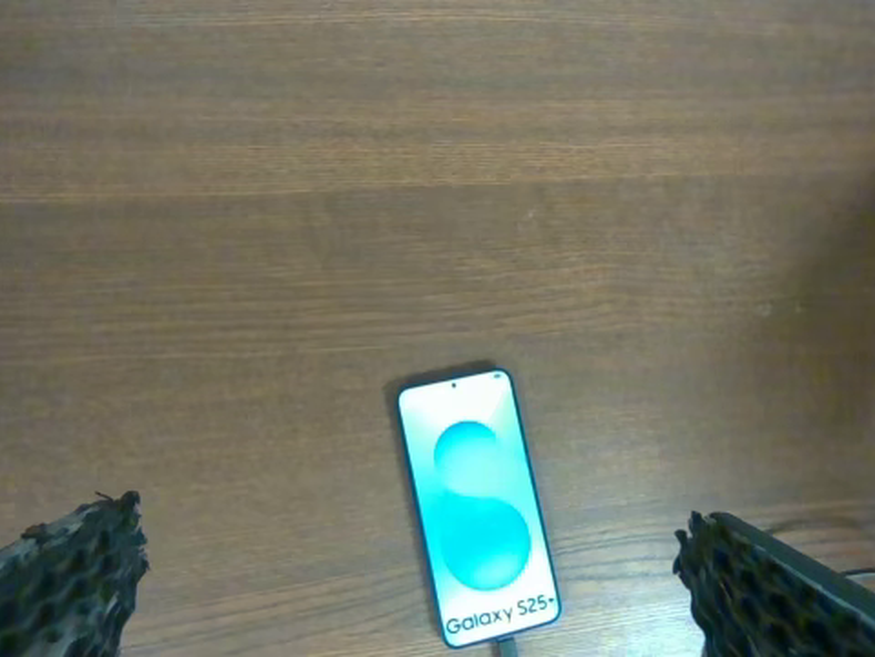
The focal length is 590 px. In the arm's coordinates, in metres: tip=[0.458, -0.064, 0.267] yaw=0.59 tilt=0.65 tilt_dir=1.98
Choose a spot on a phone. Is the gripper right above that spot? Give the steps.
Phone: at (489, 557)
Going straight down, the gripper lands at: (357, 465)
Offset right in the image ~ 0.081 m
Offset up in the image ~ -0.054 m
Image right, in the arm's axes = (cos(yaw), sin(yaw)) = (cos(0.59), sin(0.59)) = (0.831, 0.556)
Image up, in the arm's axes = (-sin(yaw), cos(yaw)) = (-0.556, 0.831)
Move = offset right * image right + offset up * image up = 0.081 * (0.831, 0.556) + (-0.054) * (-0.556, 0.831) = (0.097, 0.000) m
New position = tip + move = (0.458, -0.064) + (0.097, 0.000) = (0.555, -0.064) m
Distance to move = sqrt(0.097**2 + 0.000**2) = 0.097 m
Lined up (within 0.02 m)? 0.097 >= 0.02, so no
